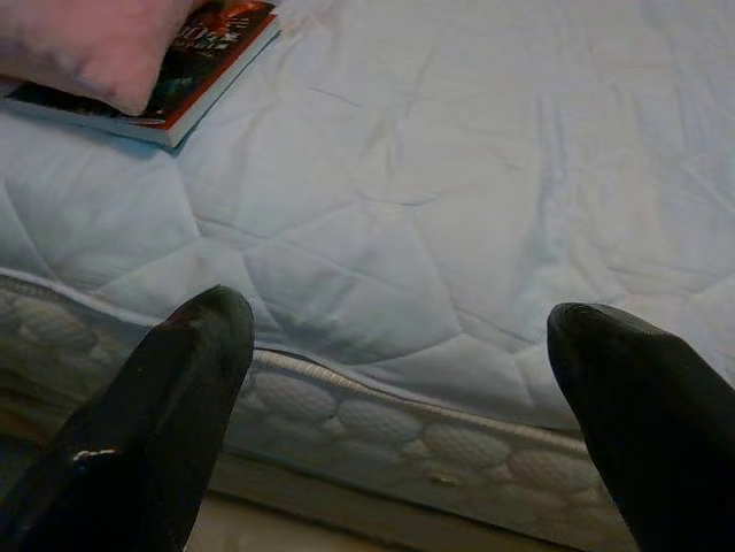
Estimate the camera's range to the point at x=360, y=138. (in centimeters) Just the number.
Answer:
36.7
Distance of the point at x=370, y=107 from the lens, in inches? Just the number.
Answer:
15.5
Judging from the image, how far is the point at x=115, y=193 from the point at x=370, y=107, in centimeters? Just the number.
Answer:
21.2
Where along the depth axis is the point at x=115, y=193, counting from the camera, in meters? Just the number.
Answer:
0.339
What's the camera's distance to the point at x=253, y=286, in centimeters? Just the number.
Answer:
32.4
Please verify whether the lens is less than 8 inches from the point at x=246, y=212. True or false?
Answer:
false
